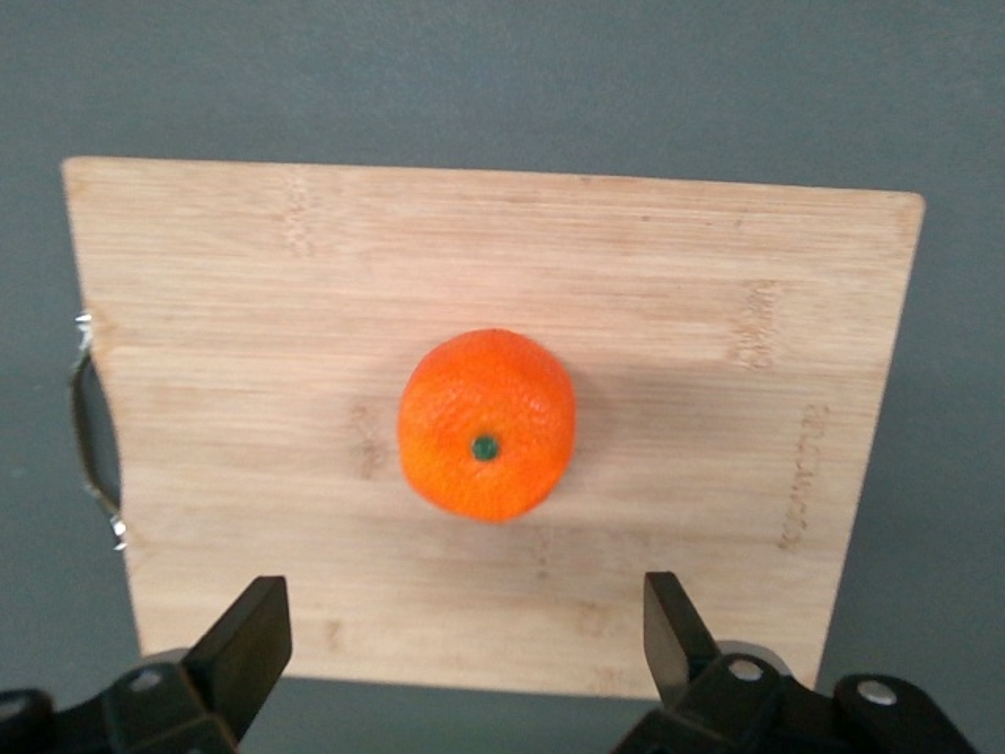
Which is more compact in actual size, the wooden cutting board at <707, 314> or the orange at <486, 424>?
=> the orange
As the camera sees it, how much left or right, up or down, and forward or back does the wooden cutting board at <707, 314> need to travel to get to the orange at <486, 424>? (Unit: inches)
=> 3.4 in to the left, 1.6 in down, 1.6 in back
